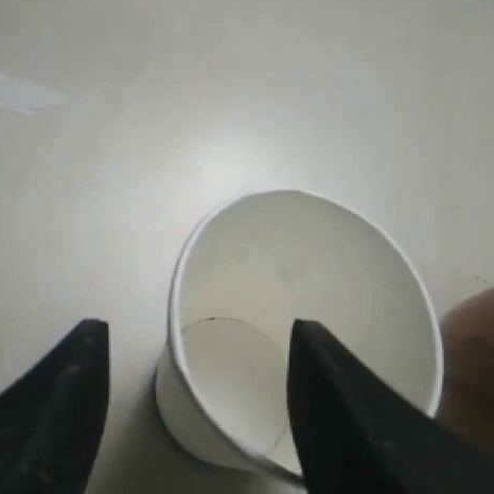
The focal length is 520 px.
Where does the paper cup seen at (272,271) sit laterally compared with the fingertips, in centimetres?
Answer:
right: 2.5
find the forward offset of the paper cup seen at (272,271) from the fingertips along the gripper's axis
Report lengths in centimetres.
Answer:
6.0
